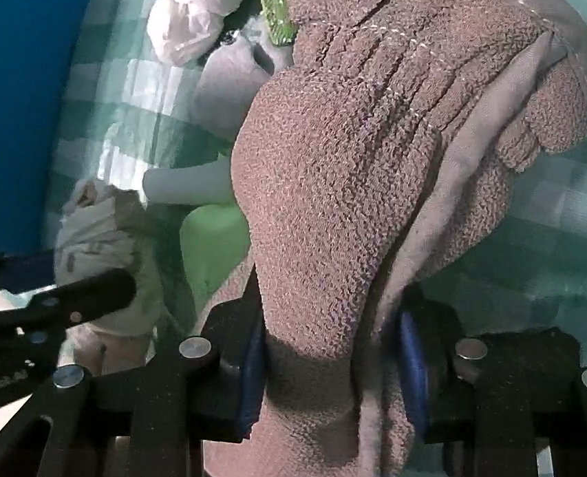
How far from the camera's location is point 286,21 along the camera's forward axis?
0.158 meters

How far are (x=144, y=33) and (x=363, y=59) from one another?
210mm

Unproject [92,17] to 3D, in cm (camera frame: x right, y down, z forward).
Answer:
(-15.7, -15.8, 26.3)

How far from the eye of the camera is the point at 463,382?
0.245ft

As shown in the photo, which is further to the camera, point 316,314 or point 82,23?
point 82,23

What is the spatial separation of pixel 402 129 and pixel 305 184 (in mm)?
24

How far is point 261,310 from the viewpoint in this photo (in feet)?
0.335

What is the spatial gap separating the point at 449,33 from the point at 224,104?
118 mm

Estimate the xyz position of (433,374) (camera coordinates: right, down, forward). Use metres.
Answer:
(0.026, 0.027, 0.076)

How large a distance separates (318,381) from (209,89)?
0.137 m

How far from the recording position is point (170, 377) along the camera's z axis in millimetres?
76

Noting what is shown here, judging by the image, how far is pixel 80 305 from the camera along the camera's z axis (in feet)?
0.542

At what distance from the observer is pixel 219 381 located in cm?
8.1

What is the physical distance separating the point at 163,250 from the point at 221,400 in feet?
0.574

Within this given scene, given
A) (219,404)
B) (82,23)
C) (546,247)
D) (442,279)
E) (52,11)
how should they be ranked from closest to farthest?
1. (219,404)
2. (546,247)
3. (442,279)
4. (52,11)
5. (82,23)

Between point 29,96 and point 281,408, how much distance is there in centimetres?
27.6

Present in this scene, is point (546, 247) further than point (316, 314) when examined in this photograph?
Yes

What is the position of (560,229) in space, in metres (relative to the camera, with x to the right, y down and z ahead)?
(0.112, 0.000, 0.154)

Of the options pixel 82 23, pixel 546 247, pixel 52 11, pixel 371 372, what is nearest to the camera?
pixel 371 372

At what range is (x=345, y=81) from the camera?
0.293 ft

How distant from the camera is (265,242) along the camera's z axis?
0.099m

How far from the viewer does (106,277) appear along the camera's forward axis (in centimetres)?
18.1
